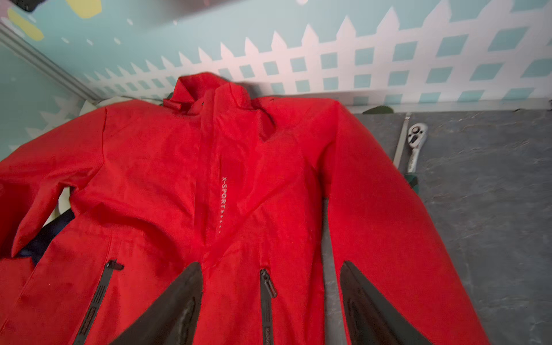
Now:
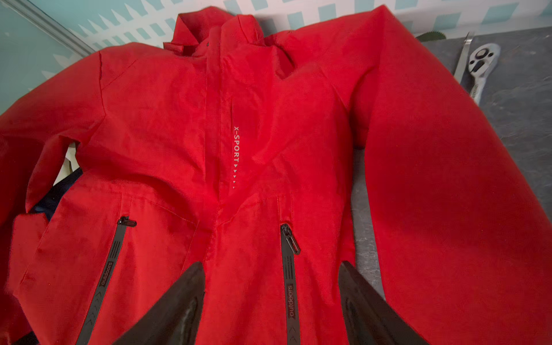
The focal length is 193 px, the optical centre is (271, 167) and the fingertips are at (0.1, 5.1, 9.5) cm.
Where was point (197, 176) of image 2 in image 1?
[186, 220]
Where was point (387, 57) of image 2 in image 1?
[341, 140]
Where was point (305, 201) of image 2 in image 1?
[281, 247]
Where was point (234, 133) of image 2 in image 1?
[222, 182]
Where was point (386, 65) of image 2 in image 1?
[340, 145]
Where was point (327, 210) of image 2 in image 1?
[300, 257]
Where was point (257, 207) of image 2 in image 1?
[239, 253]
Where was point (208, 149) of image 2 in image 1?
[198, 197]
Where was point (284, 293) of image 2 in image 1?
[261, 336]
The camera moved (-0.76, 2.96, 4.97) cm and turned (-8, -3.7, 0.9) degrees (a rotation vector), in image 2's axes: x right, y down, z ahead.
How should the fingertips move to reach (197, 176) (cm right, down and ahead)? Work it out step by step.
In image 1: (186, 220)
Lens distortion: small, but non-square pixels can throw off triangulation
Depth by eye ≈ 32.9 cm
Right of the camera ≈ -12.7 cm
Down from the camera ≈ 1.4 cm
Offset = (right, down, depth) - fingertips = (-12.7, 1.4, 32.9) - (0.1, 5.1, 9.5) = (-12.8, -3.7, 23.4) cm
If I closed now, would that point be between the fingertips? no
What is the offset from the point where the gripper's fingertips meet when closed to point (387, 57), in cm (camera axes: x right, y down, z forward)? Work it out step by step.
In image 1: (341, 140)
Lens distortion: small, but non-square pixels can throw off triangulation
Depth by eye ≈ 19.4 cm
Right of the camera ≈ 11.7 cm
Down from the camera ≈ -10.3 cm
Offset = (right, down, depth) - fingertips = (11.7, -10.3, 19.4) - (0.1, 5.1, 9.5) = (11.6, -15.4, 9.9) cm
If I closed now, would that point be between the fingertips? no
